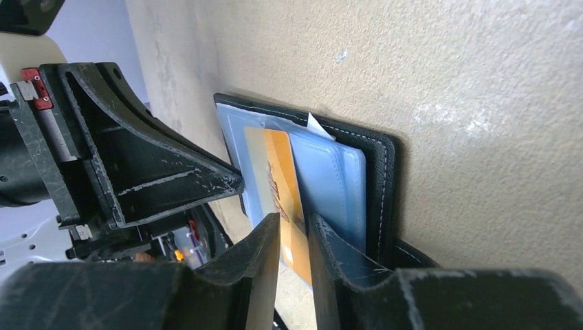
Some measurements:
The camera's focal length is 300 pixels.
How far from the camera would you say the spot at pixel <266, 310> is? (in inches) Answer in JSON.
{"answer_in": 4}
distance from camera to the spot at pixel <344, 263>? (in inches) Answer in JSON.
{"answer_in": 3}
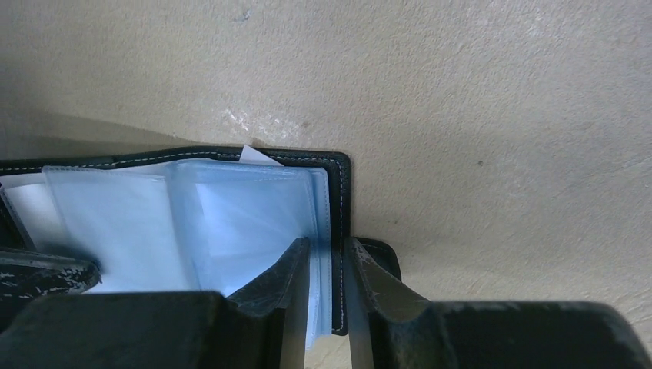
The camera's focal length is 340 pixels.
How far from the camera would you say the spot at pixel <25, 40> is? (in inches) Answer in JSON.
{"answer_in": 5}
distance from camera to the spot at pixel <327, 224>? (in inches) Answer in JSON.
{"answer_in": 6}
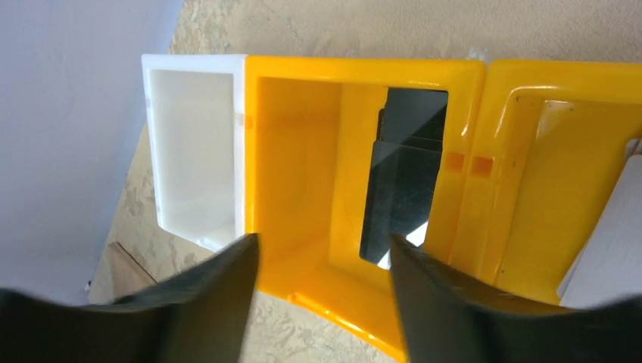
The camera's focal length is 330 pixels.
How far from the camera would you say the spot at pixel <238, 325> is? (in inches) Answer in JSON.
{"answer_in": 4}
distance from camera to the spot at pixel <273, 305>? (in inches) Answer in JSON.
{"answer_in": 13}
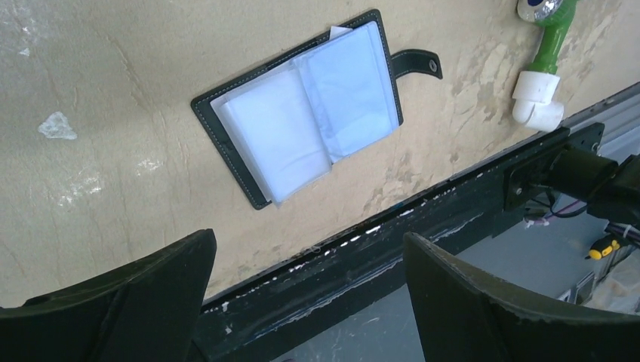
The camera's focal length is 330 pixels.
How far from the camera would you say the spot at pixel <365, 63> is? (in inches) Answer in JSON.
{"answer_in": 10}
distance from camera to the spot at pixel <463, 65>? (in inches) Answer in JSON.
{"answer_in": 12}
